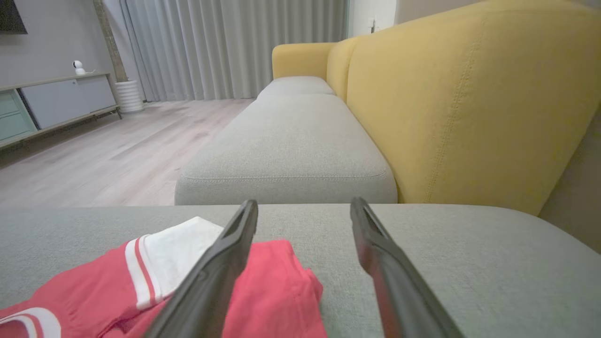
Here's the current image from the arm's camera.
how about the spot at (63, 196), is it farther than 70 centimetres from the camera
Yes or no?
yes

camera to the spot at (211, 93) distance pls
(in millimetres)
Close to 3513 millimetres.

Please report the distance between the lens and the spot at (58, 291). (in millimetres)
It's roughly 197 millimetres from the lens.

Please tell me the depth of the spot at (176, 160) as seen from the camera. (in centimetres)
Roughly 148.8 centimetres from the viewpoint.

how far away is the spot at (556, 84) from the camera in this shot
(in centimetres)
Looks like 36.7 centimetres.

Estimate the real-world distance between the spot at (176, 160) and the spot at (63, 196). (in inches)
Somewhere around 22.9 inches.

